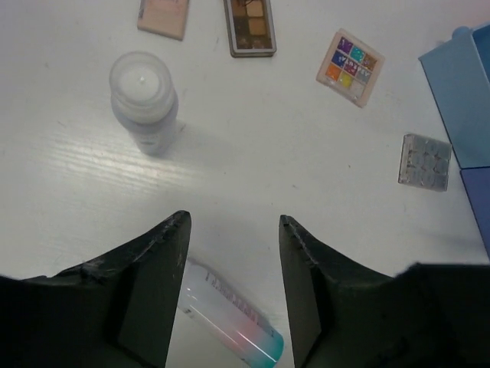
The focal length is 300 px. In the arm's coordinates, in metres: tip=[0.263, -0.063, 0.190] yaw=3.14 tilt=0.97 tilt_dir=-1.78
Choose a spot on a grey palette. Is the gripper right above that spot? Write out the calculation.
Grey palette: pixel (426, 156)
Spot straight below the gripper: (191, 212)
Error right in the image: about 0.300 m
Error up in the image: about 0.071 m
Image right, in the arm's axes = (cos(yaw), sin(yaw)) = (cos(3.14), sin(3.14)) = (-1.000, 0.002)
Image up, in the arm's axes = (-sin(yaw), cos(yaw)) = (-0.002, -1.000)
Move = error right * image right + error up * image up = 0.300 * (-1.000, 0.002) + 0.071 * (-0.002, -1.000) = (-0.300, -0.070) m
Goal = tip + move = (0.263, -0.063) + (-0.300, -0.070) = (-0.037, -0.133) m
Length of the move = sqrt((-0.300)^2 + (-0.070)^2) = 0.308 m
Lined up (within 0.02 m)? 0.308 >= 0.02, so no
